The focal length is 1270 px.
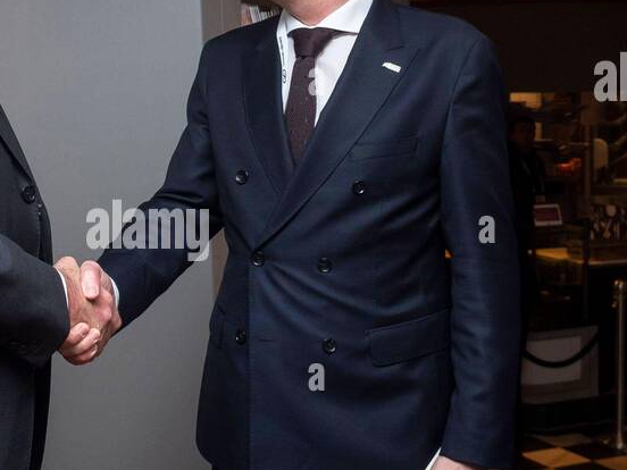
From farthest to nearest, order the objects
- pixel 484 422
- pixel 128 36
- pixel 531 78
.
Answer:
pixel 531 78 → pixel 128 36 → pixel 484 422

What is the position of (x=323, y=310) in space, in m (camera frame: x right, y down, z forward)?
(0.01, 0.12, 1.99)

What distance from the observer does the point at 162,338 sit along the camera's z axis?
9.94 ft

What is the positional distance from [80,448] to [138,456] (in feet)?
0.51

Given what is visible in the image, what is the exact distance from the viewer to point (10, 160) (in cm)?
177

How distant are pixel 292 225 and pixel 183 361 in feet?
3.61

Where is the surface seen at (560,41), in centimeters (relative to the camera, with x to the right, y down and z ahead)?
(128, -101, 693)

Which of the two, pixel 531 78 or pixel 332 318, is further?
pixel 531 78

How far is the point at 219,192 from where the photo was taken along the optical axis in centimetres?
216

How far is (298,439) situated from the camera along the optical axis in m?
1.98

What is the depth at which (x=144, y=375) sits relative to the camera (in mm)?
3048

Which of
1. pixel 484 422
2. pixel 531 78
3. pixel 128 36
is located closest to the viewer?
pixel 484 422

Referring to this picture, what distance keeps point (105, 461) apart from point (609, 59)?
4.63 metres

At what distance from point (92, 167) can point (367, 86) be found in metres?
1.19

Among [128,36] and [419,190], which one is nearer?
[419,190]

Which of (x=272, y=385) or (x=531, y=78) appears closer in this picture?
(x=272, y=385)

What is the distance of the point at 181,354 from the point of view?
302cm

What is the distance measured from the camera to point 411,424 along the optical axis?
6.54ft

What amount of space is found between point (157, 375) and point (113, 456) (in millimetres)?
246

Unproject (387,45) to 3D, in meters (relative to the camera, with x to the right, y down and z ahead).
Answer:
(0.11, -0.29, 2.03)

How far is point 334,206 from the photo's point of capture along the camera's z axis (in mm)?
1987

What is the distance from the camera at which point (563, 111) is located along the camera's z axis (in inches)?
318

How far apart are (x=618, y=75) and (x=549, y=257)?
3.51 feet
